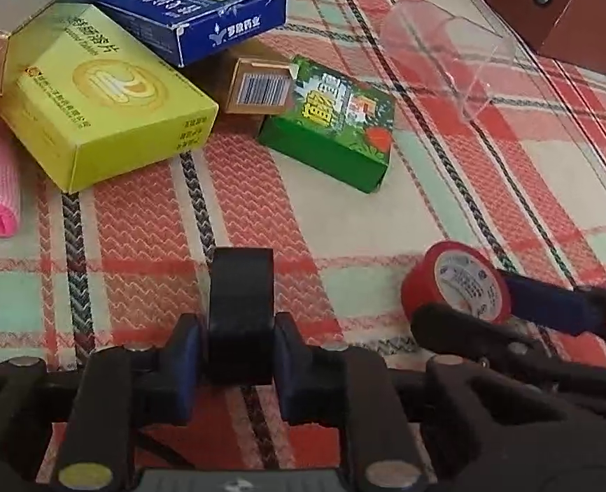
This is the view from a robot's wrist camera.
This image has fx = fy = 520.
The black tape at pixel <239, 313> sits 0.143 metres from the camera.
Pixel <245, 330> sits 0.141 metres from the camera.
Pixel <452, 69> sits 0.360 metres from the camera.
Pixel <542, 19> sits 0.433 metres from the camera.
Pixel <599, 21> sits 0.437 metres from the camera.
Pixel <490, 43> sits 0.418 metres from the camera.
